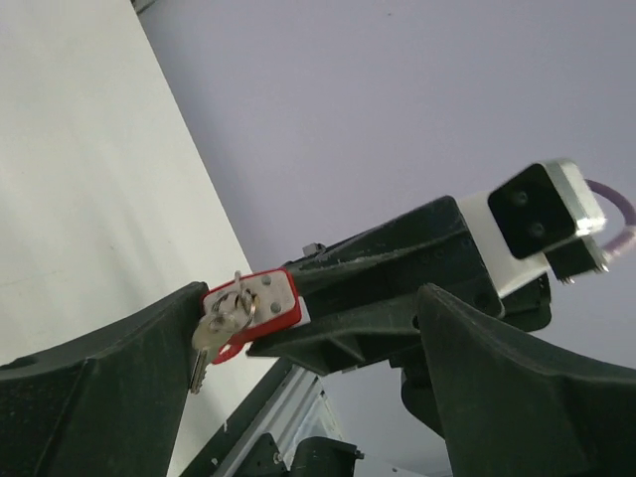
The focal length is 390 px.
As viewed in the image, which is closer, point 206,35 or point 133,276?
point 133,276

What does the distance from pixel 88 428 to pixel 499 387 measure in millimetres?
84

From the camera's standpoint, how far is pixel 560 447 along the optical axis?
0.063 meters

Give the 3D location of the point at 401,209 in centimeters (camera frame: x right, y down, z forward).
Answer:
(13.6, -5.7, 64.6)

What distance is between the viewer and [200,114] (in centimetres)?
71.7

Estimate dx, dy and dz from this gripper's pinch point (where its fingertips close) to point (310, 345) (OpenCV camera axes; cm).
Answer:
(-0.1, 2.6, 1.9)

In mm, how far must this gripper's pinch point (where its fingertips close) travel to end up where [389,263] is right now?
66

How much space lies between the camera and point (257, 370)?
0.579 m

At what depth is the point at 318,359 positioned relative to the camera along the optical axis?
0.627 ft

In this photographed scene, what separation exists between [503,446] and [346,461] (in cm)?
37.2

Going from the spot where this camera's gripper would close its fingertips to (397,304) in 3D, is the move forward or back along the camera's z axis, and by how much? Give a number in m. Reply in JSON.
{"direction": "forward", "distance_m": 0.026}

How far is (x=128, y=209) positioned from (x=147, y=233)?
36mm

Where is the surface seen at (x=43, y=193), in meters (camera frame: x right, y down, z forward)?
(-0.270, -0.049, 0.372)

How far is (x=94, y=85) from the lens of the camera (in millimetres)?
490

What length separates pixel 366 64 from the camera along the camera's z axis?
620 mm

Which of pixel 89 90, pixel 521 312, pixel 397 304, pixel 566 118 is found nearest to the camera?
pixel 397 304

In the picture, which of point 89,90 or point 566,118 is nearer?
point 89,90

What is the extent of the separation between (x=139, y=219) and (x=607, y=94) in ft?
2.135

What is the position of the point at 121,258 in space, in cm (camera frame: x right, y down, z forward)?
(-22.1, 1.7, 42.7)

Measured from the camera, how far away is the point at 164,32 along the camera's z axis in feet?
2.322

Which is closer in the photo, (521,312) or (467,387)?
(467,387)

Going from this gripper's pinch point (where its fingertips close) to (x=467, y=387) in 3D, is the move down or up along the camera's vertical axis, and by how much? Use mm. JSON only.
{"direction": "down", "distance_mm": 19}

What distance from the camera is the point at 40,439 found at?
6.0cm

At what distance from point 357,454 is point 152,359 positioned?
14.87 inches

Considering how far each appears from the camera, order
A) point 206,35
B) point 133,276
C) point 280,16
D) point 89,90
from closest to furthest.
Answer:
point 133,276
point 89,90
point 280,16
point 206,35

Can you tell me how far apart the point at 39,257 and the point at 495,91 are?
0.614 meters

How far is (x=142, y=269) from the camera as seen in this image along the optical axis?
44.9cm
